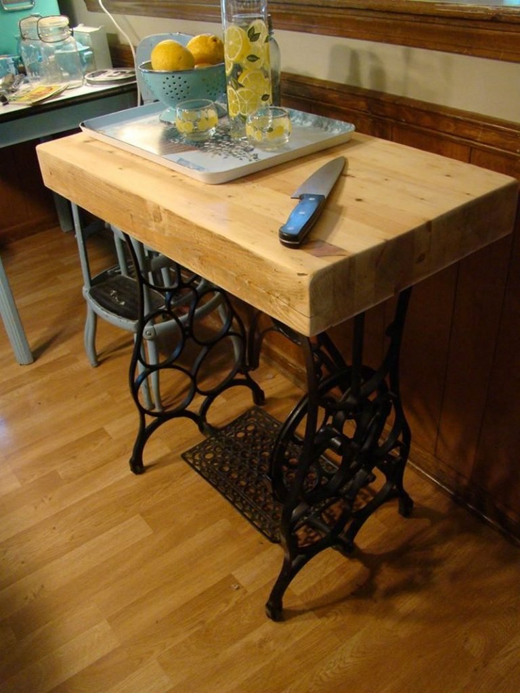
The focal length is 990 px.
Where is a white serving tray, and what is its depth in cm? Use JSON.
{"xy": [212, 150], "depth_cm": 183.9}
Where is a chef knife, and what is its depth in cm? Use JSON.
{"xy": [310, 202], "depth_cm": 160.0}
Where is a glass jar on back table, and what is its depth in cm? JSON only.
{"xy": [59, 51], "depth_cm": 265.8}
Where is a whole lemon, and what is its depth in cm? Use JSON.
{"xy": [170, 56], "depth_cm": 190.9}
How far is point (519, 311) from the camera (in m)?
1.870
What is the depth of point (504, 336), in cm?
191.6
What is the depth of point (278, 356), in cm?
262.4
